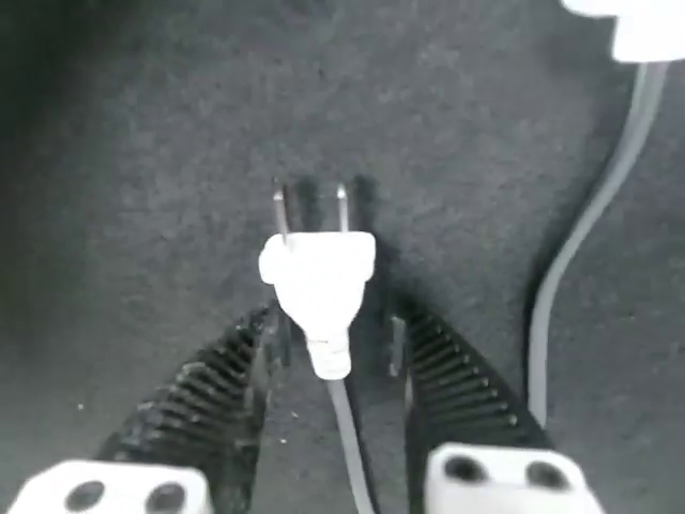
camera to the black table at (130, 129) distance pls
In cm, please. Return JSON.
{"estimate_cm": 9.9}
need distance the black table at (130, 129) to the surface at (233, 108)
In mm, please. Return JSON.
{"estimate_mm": 22}
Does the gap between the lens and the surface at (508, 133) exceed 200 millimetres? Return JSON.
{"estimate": false}
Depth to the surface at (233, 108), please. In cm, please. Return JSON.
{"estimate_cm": 9.6}
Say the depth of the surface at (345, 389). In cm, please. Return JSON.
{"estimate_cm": 13.2}
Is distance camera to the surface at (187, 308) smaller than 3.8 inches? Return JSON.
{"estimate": false}
